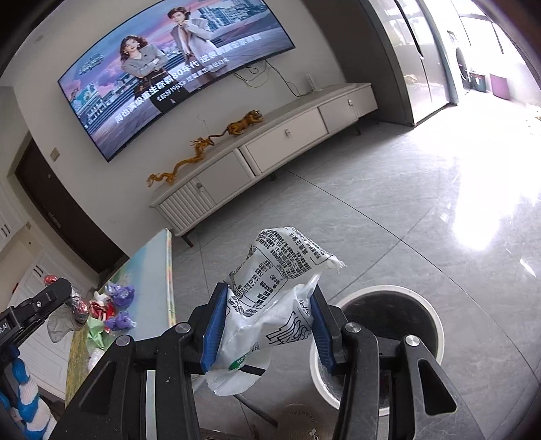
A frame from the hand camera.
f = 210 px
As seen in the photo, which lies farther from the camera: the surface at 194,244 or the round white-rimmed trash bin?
the surface at 194,244

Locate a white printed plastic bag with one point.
270,304

